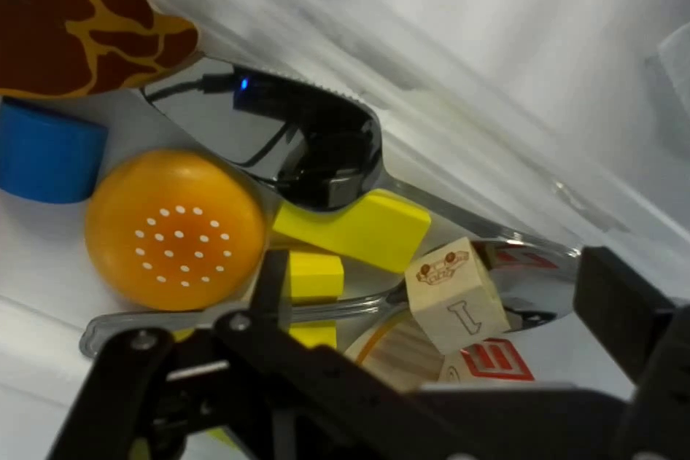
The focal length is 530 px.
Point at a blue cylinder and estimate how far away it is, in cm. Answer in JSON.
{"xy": [46, 154], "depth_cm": 19.3}
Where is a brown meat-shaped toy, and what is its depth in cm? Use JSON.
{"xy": [28, 16], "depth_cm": 17.4}
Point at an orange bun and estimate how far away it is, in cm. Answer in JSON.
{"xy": [173, 227], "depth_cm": 20.6}
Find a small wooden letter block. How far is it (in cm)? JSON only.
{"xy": [454, 303], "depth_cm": 21.6}
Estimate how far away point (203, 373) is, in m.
0.11
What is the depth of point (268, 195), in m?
0.22
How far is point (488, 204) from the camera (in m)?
0.24
